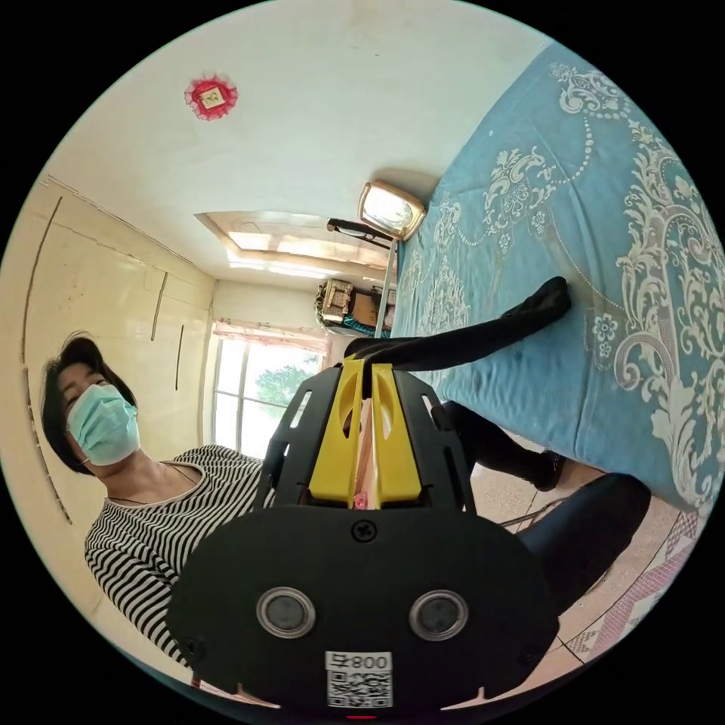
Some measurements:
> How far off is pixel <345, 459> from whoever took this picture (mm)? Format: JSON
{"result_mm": 68}
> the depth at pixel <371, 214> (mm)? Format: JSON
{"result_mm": 873}
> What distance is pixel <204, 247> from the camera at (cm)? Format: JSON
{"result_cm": 142.1}
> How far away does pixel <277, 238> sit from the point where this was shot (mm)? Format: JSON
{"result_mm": 1415}
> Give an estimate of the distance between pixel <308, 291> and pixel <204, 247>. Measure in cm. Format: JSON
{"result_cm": 134.7}
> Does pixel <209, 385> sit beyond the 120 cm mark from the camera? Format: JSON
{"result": true}
